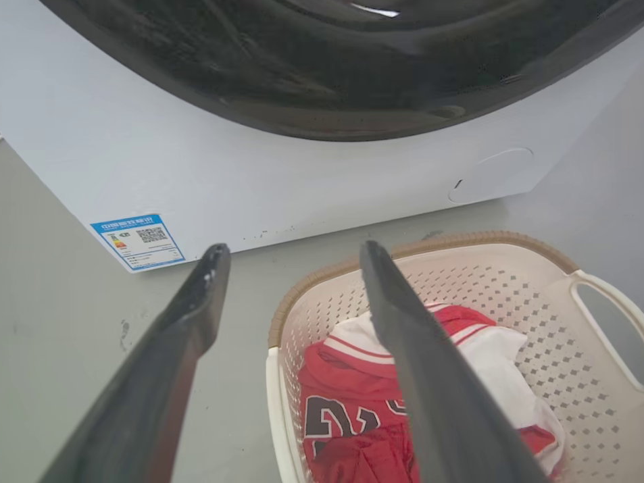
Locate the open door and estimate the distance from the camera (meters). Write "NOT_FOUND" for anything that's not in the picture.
NOT_FOUND
Which of pixel column 294, row 69 and pixel column 590, row 68 is at the greater distance from the camera?
Pixel column 590, row 68
What distance separates the basket at pixel column 548, row 315 from the camera? Write "NOT_FOUND" for anything that's not in the picture.
0.355 metres
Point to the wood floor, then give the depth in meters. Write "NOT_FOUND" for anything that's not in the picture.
NOT_FOUND
Relative to the camera, is pixel column 253, row 176 farther off than pixel column 311, row 218? (yes/no)
No
